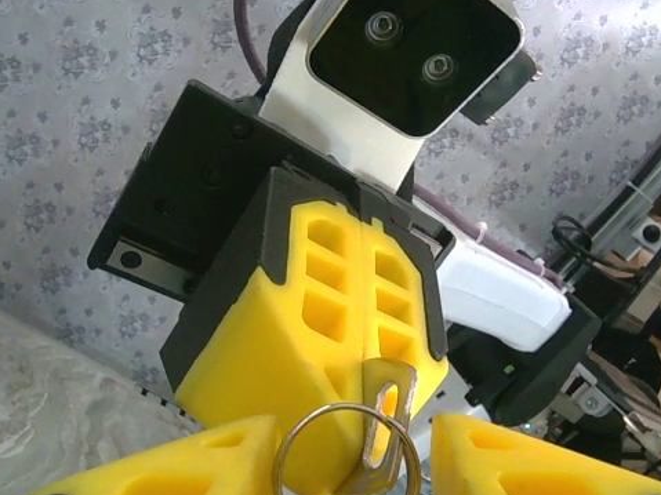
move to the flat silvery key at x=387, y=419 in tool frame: 0.005 metres right, 0.004 metres up, 0.001 metres forward
